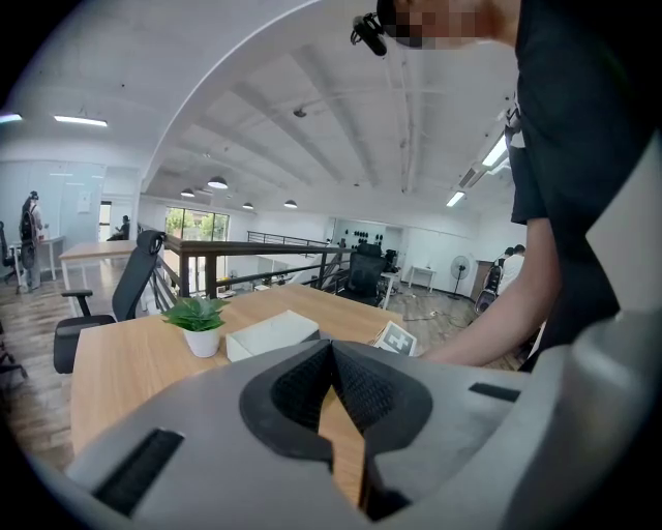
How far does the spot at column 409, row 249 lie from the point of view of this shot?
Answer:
Around 4.95 meters
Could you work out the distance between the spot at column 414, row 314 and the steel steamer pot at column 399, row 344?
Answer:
I don't see the steel steamer pot anywhere in the frame.
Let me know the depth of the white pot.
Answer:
Around 0.31 meters
